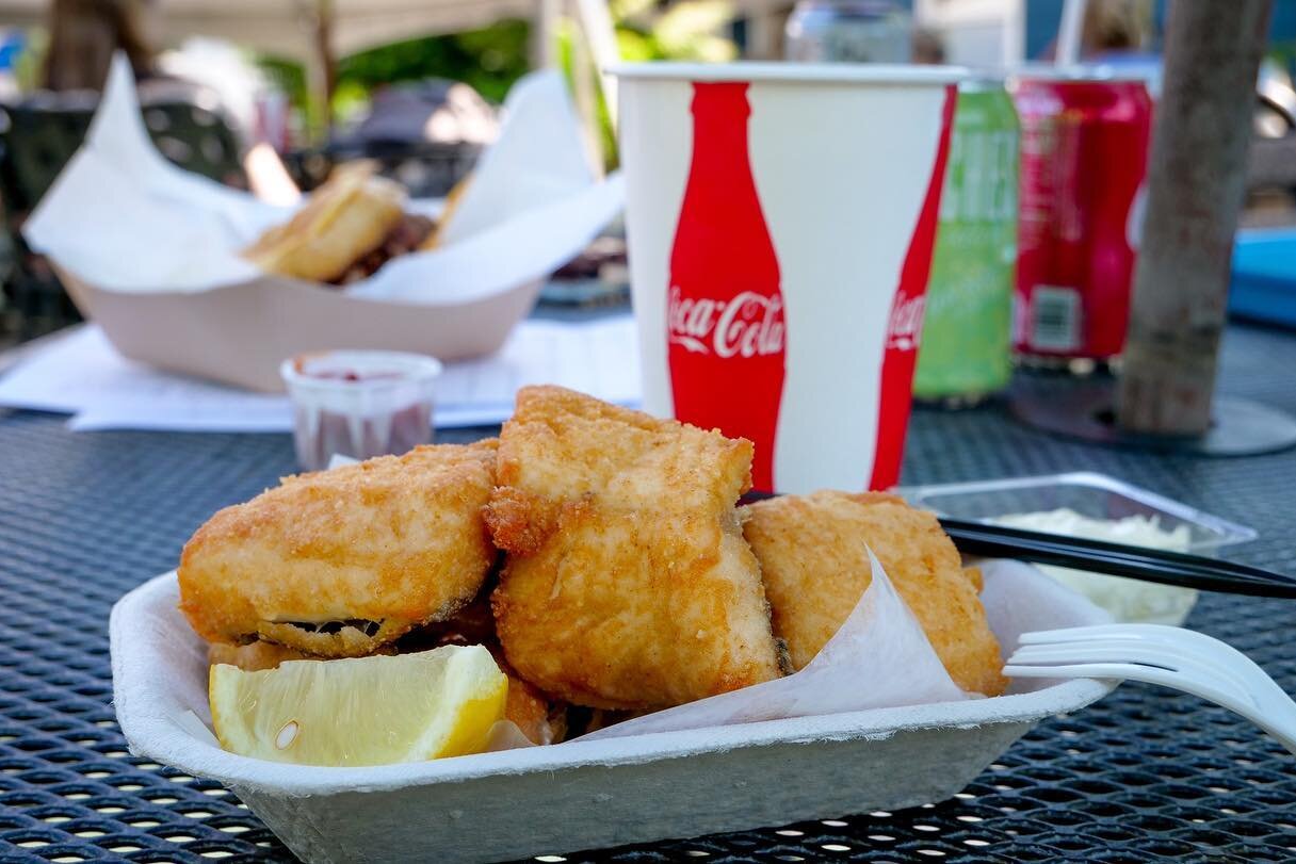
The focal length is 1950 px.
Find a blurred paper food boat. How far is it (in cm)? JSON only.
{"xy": [263, 320], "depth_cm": 73.8}
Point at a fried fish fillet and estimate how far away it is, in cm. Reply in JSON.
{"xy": [624, 556], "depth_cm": 41.3}
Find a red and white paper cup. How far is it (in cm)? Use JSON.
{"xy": [787, 254], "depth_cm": 53.0}
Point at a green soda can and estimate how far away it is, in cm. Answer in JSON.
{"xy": [974, 255], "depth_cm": 69.9}
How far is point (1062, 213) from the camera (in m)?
0.749
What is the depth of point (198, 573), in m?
0.416
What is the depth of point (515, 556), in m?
0.415
